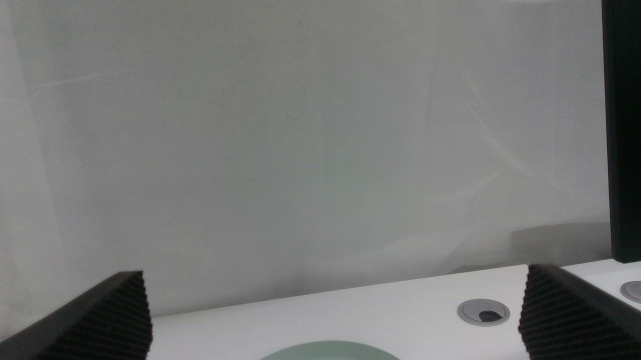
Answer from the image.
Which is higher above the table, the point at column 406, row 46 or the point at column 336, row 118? The point at column 406, row 46
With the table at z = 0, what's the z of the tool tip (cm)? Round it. Approximately 22 cm
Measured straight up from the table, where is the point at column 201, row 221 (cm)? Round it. Approximately 12 cm
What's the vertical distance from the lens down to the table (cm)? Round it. Approximately 27 cm
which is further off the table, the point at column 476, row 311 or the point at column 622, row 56 The point at column 622, row 56
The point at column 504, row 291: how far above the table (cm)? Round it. Approximately 0 cm
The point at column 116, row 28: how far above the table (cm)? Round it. Approximately 36 cm
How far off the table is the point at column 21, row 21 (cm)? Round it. Approximately 38 cm
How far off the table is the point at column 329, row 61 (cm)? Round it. Approximately 31 cm
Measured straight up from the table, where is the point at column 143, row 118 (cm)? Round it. Approximately 26 cm
